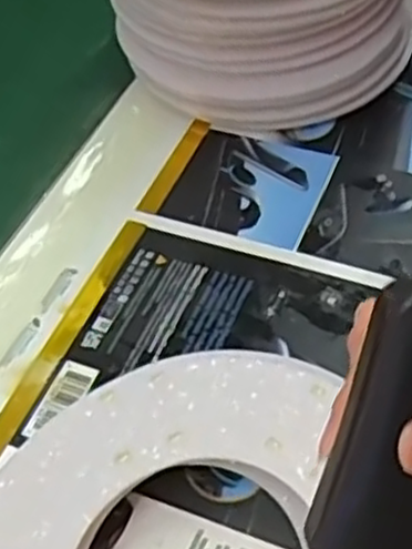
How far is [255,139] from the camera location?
1.684 ft

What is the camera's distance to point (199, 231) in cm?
47.6

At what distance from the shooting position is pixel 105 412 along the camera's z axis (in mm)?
370

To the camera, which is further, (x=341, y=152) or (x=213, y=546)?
(x=341, y=152)

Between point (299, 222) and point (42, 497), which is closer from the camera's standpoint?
point (42, 497)

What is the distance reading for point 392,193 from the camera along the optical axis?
473 millimetres

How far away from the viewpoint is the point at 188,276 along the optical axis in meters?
0.456

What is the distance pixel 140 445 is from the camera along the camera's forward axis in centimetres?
35.6

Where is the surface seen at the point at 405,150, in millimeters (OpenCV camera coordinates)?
(124, -77, 488)

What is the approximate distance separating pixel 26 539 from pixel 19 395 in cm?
9.8

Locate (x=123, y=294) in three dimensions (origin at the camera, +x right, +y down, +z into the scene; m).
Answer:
(-0.045, 0.010, 0.456)

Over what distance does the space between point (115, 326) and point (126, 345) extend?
0.048ft

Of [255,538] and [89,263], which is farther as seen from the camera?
[89,263]

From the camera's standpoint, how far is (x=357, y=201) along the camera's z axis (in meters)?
0.472

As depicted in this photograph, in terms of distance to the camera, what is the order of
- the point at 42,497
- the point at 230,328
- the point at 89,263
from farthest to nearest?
the point at 89,263 > the point at 230,328 > the point at 42,497

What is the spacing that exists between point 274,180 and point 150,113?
0.343ft

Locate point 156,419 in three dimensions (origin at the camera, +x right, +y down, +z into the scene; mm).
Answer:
(-21, 62, 362)

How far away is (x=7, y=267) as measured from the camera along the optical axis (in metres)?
0.479

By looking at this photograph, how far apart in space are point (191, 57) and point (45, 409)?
222mm

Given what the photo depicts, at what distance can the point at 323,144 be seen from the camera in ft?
1.649

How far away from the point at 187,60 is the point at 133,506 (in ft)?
0.854

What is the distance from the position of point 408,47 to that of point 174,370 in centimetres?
30.0

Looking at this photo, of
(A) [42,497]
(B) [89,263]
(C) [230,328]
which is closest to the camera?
(A) [42,497]
